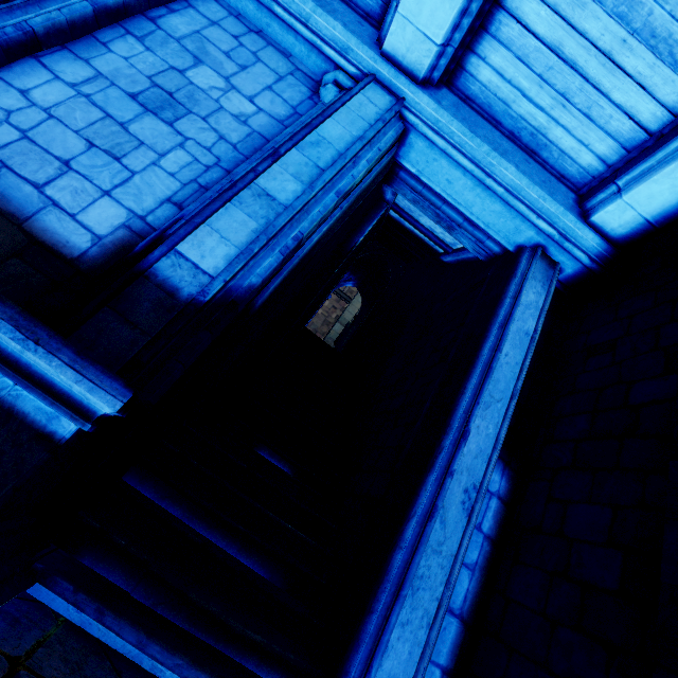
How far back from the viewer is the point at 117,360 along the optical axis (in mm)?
2277

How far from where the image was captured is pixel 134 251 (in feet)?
9.36

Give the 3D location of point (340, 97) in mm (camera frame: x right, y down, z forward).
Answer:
(19, -2902, 4082)

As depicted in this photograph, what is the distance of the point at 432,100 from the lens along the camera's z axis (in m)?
4.16

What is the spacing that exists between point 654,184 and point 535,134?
147 cm

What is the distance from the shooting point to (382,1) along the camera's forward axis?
4.14 metres

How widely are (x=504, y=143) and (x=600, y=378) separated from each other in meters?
3.11

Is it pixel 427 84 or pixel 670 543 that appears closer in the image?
pixel 670 543

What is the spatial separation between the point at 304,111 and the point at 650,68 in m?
3.66

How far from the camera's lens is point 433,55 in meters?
3.88

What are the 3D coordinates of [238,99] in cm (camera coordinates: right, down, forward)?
(-115, -275, 389)

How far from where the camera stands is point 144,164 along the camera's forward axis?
3238 mm

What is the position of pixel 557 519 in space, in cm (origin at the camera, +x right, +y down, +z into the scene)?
(205, 169, 317)

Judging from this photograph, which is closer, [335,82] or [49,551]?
[49,551]

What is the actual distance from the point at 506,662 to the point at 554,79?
5.82 meters

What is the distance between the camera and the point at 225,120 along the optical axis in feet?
12.2

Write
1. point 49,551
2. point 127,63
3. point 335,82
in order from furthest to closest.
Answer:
point 335,82 > point 127,63 > point 49,551

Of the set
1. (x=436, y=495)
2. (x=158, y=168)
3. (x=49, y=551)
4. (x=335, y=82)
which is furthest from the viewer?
(x=335, y=82)

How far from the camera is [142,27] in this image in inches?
149

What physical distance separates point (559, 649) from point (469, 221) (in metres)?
4.95

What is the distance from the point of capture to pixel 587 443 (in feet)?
11.2

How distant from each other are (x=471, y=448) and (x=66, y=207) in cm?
422

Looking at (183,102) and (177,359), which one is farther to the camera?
(183,102)
